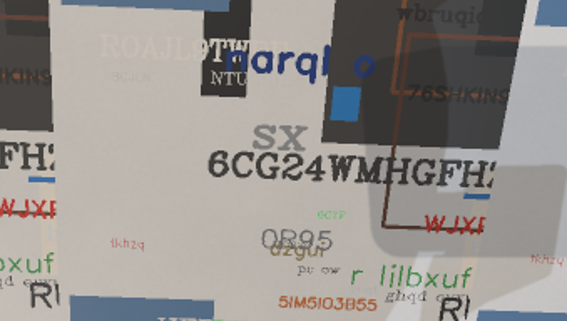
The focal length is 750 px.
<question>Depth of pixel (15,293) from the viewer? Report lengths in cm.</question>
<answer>I'd estimate 15.9 cm.</answer>
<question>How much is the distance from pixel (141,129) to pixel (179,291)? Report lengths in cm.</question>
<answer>Somewhere around 3.8 cm.</answer>
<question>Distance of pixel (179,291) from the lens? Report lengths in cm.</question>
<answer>Pixel (179,291) sits about 16.3 cm away.</answer>
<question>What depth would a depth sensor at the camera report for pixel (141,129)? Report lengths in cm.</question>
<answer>It's 15.0 cm away.</answer>
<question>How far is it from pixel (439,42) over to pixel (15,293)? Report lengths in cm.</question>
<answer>It comes to 10.3 cm.</answer>
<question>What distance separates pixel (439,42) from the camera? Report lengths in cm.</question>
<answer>It's roughly 15.1 cm from the lens.</answer>
